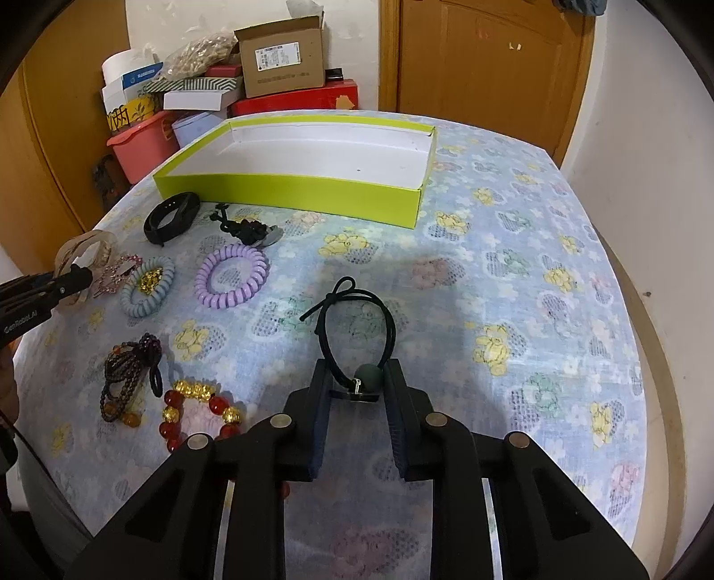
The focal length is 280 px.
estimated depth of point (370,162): 9.9 in.
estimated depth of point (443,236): 7.3 in.
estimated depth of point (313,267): 6.7 in.
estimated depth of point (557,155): 35.6 in.
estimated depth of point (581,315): 5.6 in.
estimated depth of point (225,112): 24.5 in.
